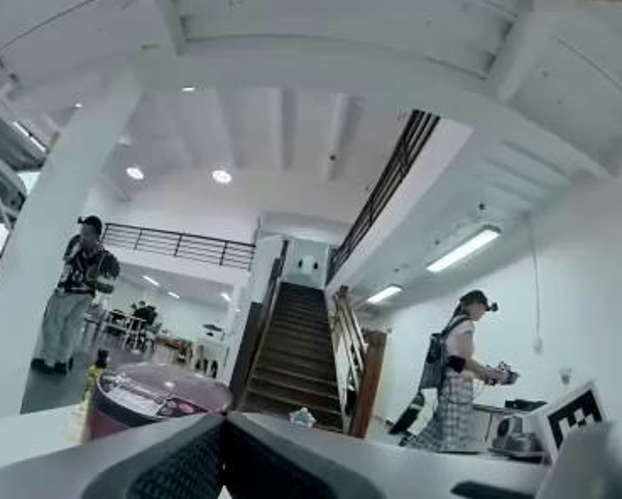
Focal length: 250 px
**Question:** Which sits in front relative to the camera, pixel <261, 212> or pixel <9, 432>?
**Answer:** Pixel <9, 432>, I think.

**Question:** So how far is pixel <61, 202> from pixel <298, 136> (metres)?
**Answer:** The distance is about 6.63 m.

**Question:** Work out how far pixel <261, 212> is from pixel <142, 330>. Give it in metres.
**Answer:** Close to 4.81 m.

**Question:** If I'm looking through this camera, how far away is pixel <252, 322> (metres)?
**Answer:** It's about 2.70 m away.

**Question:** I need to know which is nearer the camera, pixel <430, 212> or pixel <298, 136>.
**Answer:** That would be pixel <430, 212>.

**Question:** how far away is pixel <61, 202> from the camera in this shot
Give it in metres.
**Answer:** Approximately 0.97 m.

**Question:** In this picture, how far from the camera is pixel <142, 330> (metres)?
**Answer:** Estimated at 4.55 m.

